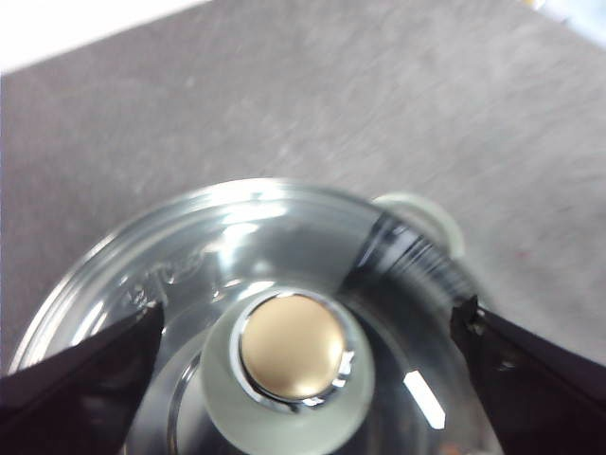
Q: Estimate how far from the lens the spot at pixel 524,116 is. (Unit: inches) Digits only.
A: 22.1
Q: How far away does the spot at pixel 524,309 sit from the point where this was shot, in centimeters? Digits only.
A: 40.6
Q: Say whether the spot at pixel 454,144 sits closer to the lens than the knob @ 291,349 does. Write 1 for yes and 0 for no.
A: 0
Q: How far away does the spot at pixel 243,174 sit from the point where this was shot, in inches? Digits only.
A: 17.8
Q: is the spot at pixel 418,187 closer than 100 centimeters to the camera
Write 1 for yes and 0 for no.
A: 1
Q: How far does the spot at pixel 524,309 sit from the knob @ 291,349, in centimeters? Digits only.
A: 32.4
